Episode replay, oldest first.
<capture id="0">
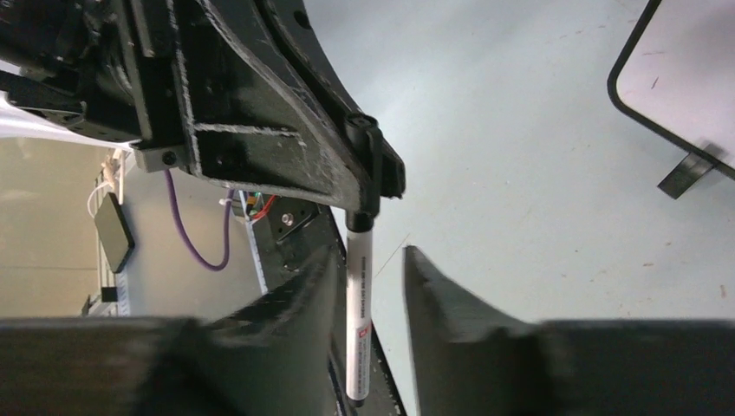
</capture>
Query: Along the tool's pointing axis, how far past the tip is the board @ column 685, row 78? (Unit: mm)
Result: 106 mm
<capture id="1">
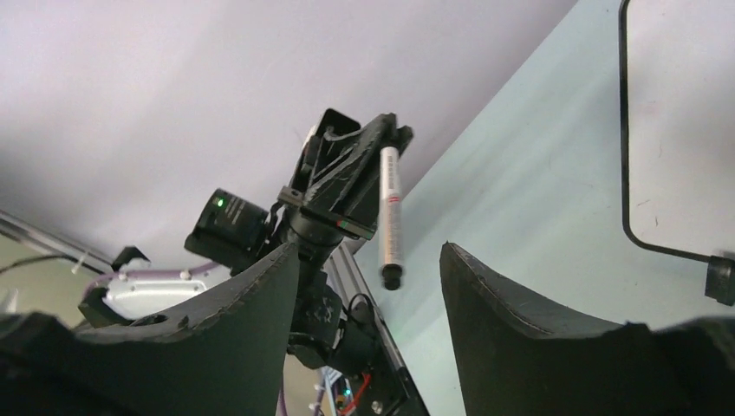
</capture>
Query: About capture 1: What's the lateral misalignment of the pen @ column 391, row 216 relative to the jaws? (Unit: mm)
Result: right: 11 mm
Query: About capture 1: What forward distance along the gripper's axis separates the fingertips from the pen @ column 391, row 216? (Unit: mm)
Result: 31 mm
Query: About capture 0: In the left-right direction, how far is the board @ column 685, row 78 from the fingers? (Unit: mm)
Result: right: 176 mm
